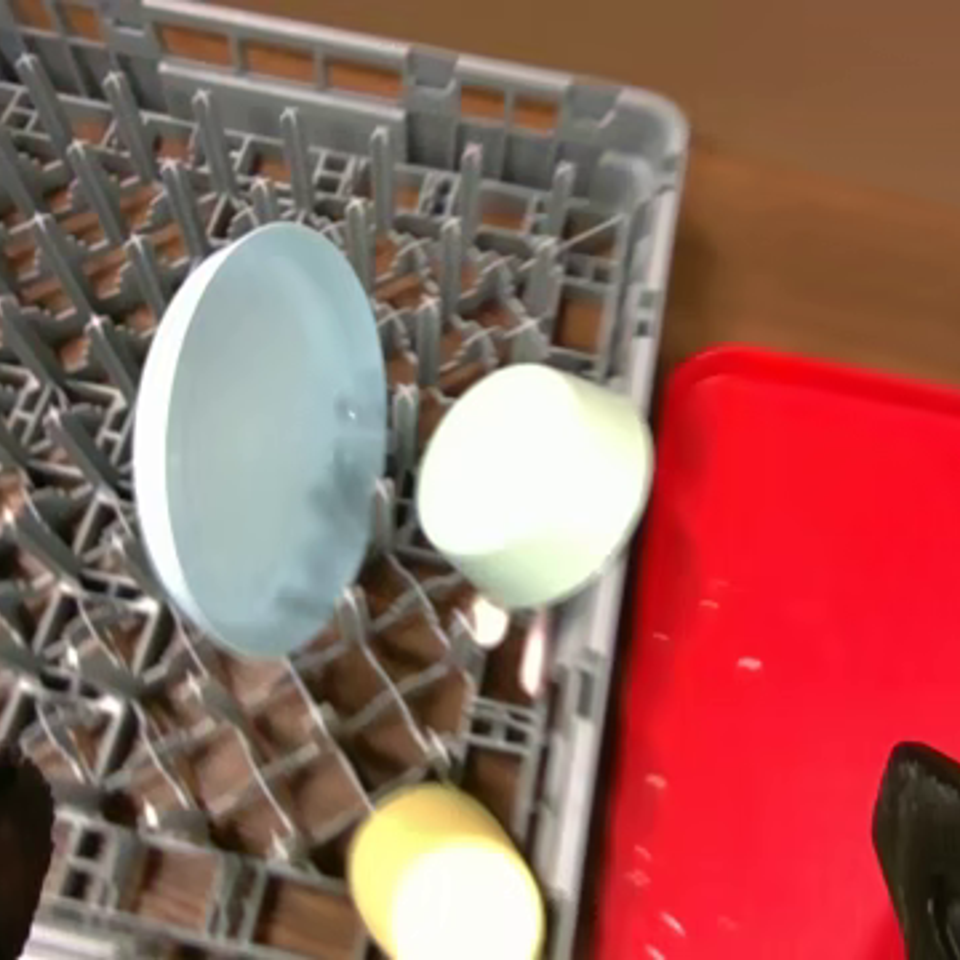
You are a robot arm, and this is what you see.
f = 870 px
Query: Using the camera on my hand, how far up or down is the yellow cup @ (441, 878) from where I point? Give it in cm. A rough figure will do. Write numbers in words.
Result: Down: twenty centimetres.
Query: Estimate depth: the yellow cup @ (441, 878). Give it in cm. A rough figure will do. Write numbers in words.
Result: Thirty-two centimetres.
